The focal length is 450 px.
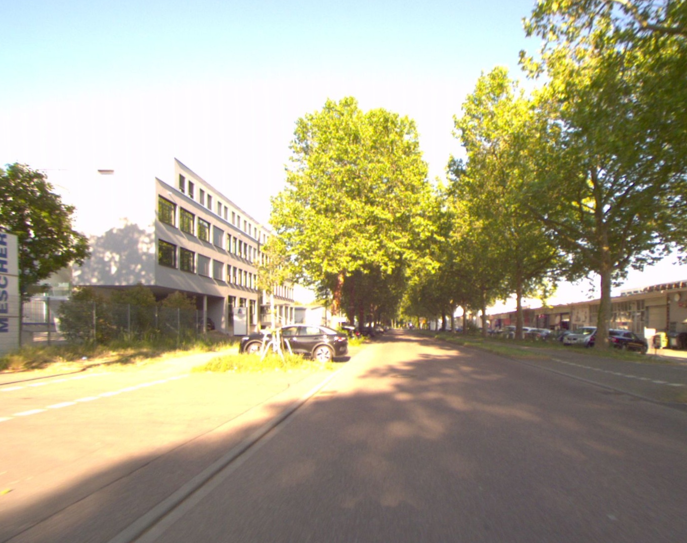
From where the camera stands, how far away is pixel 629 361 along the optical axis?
12919 millimetres

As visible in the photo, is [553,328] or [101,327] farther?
[553,328]

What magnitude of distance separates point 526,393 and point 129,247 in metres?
35.0

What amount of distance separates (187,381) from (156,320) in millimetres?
13008

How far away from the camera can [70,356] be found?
17692 millimetres

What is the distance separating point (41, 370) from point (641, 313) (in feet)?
159

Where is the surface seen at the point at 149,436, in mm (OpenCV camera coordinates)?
(-2863, 2505, 6915)

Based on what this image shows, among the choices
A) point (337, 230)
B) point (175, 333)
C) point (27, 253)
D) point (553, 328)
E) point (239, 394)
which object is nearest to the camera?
point (239, 394)

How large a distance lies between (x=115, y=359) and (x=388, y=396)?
41.3 ft

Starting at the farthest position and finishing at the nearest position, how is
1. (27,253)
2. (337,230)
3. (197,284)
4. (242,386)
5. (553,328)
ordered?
(197,284)
(553,328)
(337,230)
(27,253)
(242,386)

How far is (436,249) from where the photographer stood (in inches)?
1173

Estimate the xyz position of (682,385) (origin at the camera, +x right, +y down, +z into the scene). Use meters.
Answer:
(6.94, 2.28, 8.26)

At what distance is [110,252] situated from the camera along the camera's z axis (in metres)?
35.8

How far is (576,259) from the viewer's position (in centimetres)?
2877

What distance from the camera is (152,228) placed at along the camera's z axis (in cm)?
3569

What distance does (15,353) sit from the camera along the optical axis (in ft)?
53.8

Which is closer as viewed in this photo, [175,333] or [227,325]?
[175,333]

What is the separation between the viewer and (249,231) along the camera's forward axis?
6061 cm

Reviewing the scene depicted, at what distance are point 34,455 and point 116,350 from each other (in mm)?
15281

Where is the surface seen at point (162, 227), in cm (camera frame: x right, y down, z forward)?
(-1327, -304, 3677)

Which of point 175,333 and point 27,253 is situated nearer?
point 27,253

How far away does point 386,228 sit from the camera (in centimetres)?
2964

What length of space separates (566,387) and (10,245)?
18.0m
